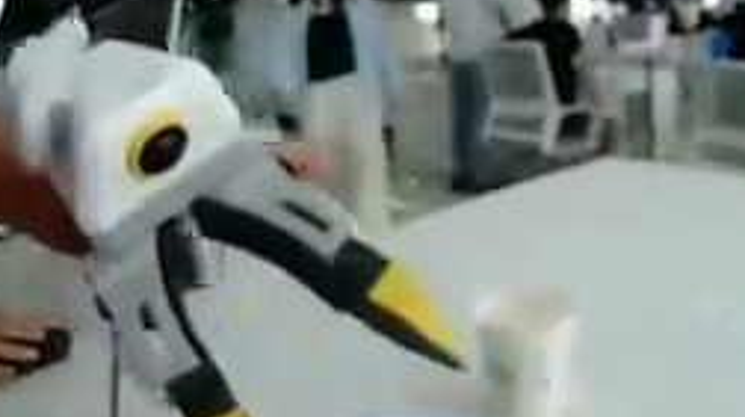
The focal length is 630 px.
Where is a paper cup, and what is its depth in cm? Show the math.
Position in the image: (527, 332)
Edges: (480, 357), (572, 357)
Size in pixels = 572 - 480 = 92 px
Physical size ~ 6.1 cm
Depth = focal length * physical size / size in pixels = 630 * 6.1 / 92 = 41.8 cm
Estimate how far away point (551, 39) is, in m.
3.071
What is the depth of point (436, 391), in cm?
47.1
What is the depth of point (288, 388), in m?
0.482
